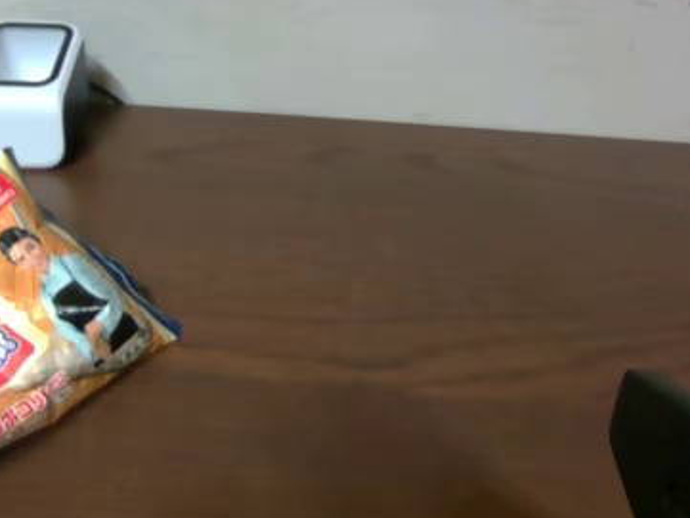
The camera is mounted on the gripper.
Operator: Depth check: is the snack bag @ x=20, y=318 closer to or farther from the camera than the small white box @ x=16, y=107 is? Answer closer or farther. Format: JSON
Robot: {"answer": "closer"}
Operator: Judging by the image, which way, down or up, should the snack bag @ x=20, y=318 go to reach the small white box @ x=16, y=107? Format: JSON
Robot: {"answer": "up"}
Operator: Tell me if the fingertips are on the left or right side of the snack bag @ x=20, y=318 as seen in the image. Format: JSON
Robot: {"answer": "right"}
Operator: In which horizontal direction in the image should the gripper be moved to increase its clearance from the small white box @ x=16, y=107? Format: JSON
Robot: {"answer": "right"}
